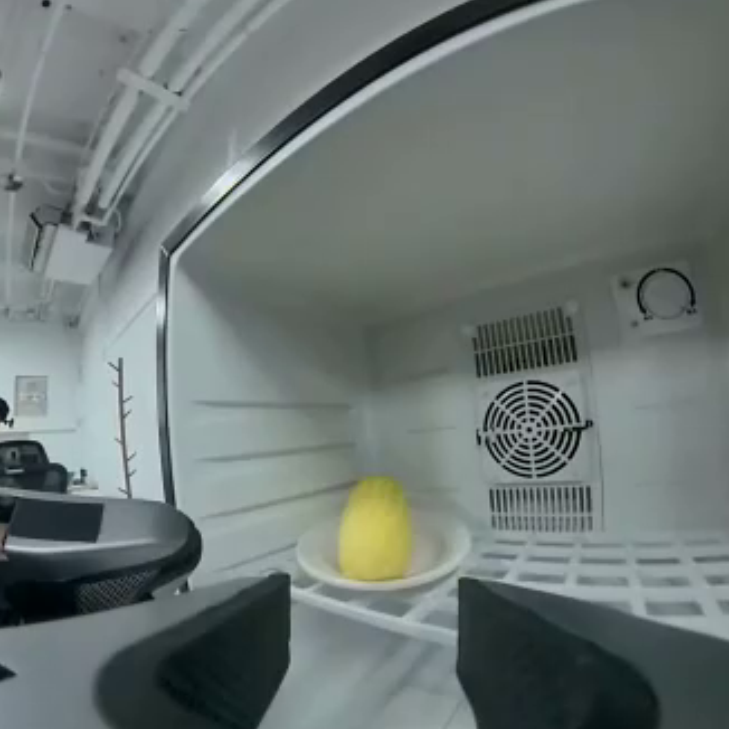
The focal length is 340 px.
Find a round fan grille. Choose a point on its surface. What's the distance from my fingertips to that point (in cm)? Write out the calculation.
Where the fingertips would meet: pixel (351, 570), depth ≈ 10.7 cm
Round fan grille: pixel (531, 430), depth ≈ 26.2 cm
Ahead = object depth - fingertip depth = 26.2 - 10.7 = 15.5 cm
Right of the fingertips ≈ 13.7 cm
Down from the fingertips ≈ -3.8 cm
Total distance = sqrt(ahead^2 + right^2 + down^2) = sqrt(15.5^2 + 13.7^2 + (-3.8)^2) = 21.0 cm
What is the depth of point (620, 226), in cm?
18.1
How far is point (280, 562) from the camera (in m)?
0.259
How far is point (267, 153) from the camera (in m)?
0.145
